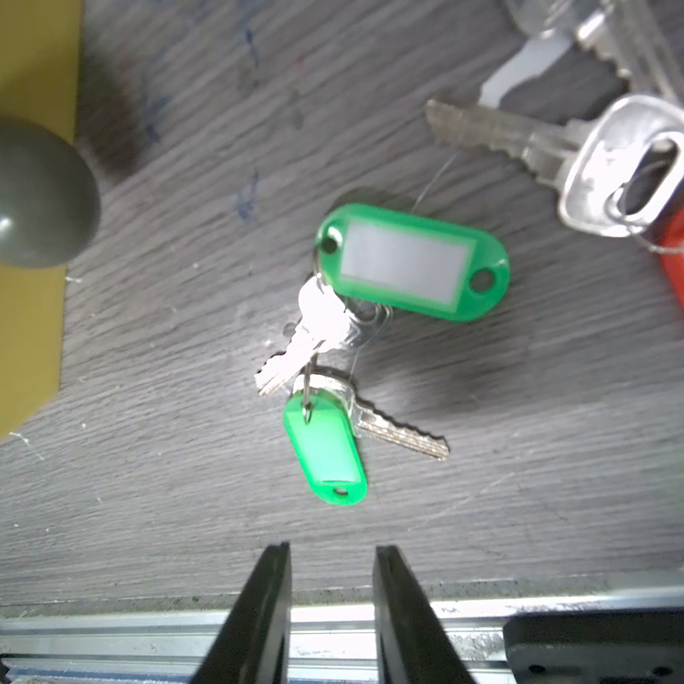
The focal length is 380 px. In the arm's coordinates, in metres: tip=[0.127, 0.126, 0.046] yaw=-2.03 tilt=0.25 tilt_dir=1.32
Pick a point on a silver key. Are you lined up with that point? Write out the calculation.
Silver key: at (368, 421)
Where the gripper would land: (372, 444)
Error right in the image ≈ -0.002 m
Error up in the image ≈ 0.010 m
Image right, in the arm's axes = (cos(yaw), sin(yaw)) = (cos(-2.03), sin(-2.03)) = (-0.443, -0.896)
Image up, in the arm's axes = (-sin(yaw), cos(yaw)) = (0.896, -0.443)
Move = error right · image right + error up · image up = -0.002 · (-0.443, -0.896) + 0.010 · (0.896, -0.443) = (0.010, -0.003) m
New position = tip + move = (0.127, 0.126) + (0.010, -0.003) = (0.137, 0.123) m
Length of the move = √(0.010² + (-0.003)²) = 0.010 m
Lined up (within 0.02 m)? 0.010 < 0.02, so yes
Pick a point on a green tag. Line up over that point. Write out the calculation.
Green tag: at (399, 260)
Where the gripper would land: (372, 444)
Error right in the image ≈ 0.004 m
Error up in the image ≈ 0.061 m
Image right, in the arm's axes = (cos(yaw), sin(yaw)) = (cos(-2.03), sin(-2.03)) = (-0.443, -0.896)
Image up, in the arm's axes = (-sin(yaw), cos(yaw)) = (0.896, -0.443)
Move = error right · image right + error up · image up = 0.004 · (-0.443, -0.896) + 0.061 · (0.896, -0.443) = (0.053, -0.031) m
New position = tip + move = (0.127, 0.126) + (0.053, -0.031) = (0.180, 0.095) m
Length of the move = √(0.053² + (-0.031)²) = 0.061 m
Lined up already (within 0.02 m)? 0.061 ≥ 0.02, so no
